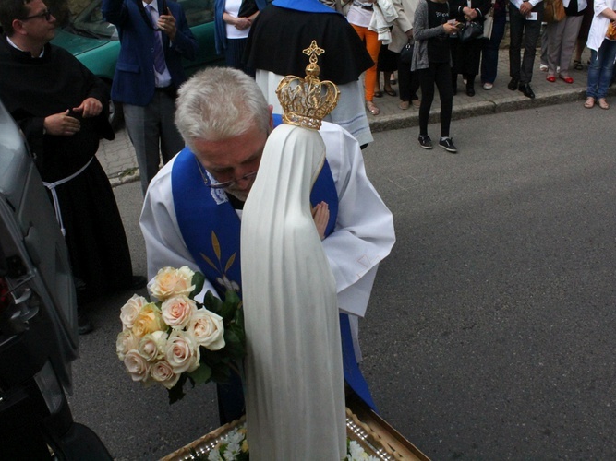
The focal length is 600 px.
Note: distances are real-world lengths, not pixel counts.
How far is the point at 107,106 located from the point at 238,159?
2.38 m

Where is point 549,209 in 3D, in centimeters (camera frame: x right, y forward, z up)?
(201, 500, 17)

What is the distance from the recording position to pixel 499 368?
3.33 metres

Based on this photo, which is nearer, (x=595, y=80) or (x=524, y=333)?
(x=524, y=333)

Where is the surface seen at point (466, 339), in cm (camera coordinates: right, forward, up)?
(94, 356, -65)

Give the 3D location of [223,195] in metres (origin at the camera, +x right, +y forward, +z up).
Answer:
(-0.26, 1.88, 0.11)

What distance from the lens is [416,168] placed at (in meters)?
5.99

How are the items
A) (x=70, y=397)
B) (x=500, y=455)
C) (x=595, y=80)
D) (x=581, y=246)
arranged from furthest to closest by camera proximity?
1. (x=595, y=80)
2. (x=581, y=246)
3. (x=70, y=397)
4. (x=500, y=455)

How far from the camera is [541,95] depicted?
26.5 feet

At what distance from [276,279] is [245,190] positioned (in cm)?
61

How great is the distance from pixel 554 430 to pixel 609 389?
0.46 metres

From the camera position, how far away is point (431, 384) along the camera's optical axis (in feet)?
10.7

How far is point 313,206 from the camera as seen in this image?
181cm

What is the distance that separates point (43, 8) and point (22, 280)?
1695 mm

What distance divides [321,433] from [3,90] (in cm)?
286

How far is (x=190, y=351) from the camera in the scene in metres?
1.21

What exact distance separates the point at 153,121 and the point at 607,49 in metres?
6.08

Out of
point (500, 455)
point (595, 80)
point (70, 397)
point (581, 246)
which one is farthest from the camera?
point (595, 80)

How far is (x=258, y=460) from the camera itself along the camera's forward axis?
1403 mm

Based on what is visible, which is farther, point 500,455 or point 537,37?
point 537,37

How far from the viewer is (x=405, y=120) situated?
7.22 meters

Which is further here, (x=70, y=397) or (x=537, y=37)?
(x=537, y=37)

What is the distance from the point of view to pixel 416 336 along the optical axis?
361 centimetres
